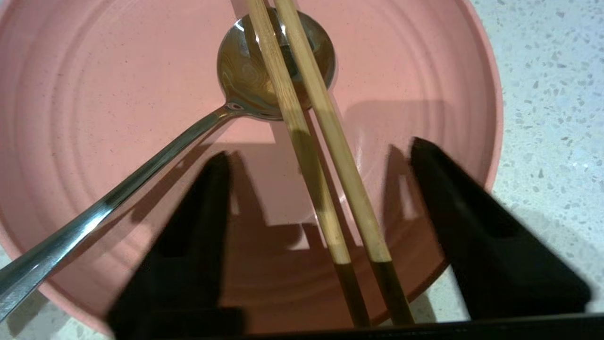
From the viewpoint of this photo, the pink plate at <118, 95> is 13.7 cm away.
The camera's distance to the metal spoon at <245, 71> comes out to 11.3 cm.
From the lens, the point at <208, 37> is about 14.7 cm away.
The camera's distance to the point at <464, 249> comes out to 7.2 cm.
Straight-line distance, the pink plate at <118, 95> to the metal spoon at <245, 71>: 6.6 cm.
